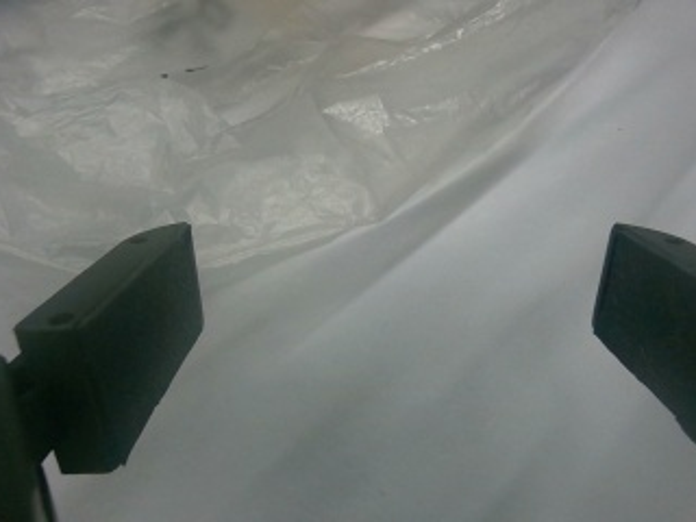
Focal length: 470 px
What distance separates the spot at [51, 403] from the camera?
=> Approximately 2.5in.
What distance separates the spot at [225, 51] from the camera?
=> Approximately 11.0in.
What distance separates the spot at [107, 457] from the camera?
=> Approximately 2.7in.
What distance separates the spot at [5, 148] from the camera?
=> Approximately 8.9in.
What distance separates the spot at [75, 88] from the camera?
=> Approximately 10.3in.
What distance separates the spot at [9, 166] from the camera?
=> Approximately 8.5in.
